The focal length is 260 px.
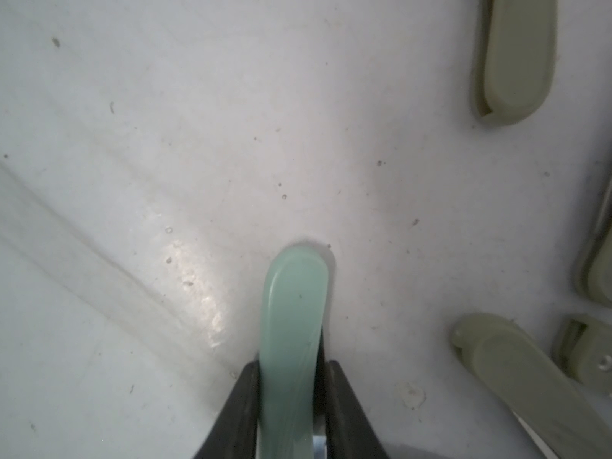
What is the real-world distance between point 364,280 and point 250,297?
4.2 cm

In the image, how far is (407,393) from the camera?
0.10 meters

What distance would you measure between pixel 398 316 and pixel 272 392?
5.1 cm

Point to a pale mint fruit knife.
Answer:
(294, 314)

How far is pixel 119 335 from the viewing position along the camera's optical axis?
91mm

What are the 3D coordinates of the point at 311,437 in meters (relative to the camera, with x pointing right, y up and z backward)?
(0.002, -0.066, -0.088)

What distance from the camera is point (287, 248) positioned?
93 mm

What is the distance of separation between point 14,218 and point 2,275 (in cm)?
2.0

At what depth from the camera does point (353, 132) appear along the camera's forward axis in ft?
0.30

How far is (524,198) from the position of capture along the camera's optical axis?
9.7 cm

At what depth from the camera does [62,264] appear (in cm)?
8.8

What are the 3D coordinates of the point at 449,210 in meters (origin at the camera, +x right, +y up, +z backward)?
(0.052, 0.006, -0.096)

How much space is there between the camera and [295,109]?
91 millimetres

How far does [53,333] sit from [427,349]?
138 mm

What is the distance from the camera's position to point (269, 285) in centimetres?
8.5
